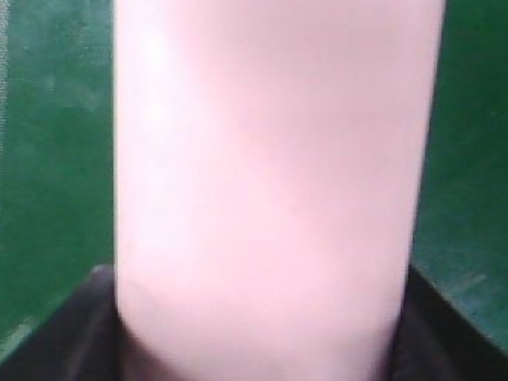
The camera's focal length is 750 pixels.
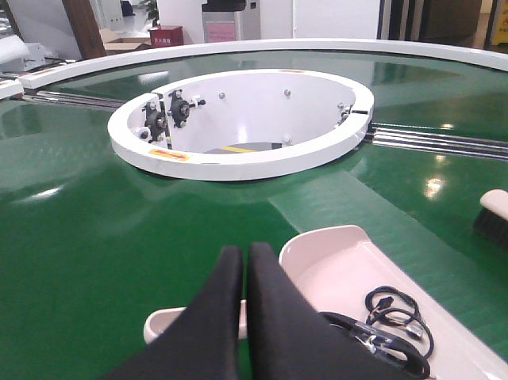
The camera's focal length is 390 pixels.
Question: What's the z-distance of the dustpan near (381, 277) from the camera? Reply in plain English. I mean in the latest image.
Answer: It's about 44.1 centimetres away.

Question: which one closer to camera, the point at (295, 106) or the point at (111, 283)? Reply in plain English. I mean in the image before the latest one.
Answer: That would be the point at (295, 106).

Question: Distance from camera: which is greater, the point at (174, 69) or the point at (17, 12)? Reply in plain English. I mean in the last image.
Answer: The point at (17, 12) is farther.

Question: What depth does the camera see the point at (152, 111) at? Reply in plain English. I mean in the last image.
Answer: Roughly 97.7 centimetres.

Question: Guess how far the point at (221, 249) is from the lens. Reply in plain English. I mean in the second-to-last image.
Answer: Approximately 9.0 centimetres.

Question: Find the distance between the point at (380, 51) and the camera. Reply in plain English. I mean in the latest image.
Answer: Approximately 147.3 centimetres.

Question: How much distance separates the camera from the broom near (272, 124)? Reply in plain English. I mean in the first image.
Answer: 8.3 centimetres or so.

